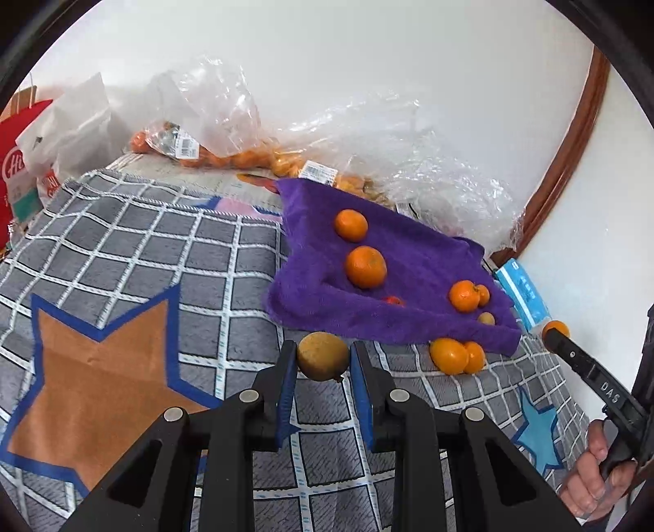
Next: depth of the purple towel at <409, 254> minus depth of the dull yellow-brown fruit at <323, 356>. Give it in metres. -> 0.243 metres more distance.
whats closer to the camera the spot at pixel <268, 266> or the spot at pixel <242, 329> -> the spot at pixel <242, 329>
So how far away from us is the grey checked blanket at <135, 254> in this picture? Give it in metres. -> Roughly 0.163 metres from the viewpoint.
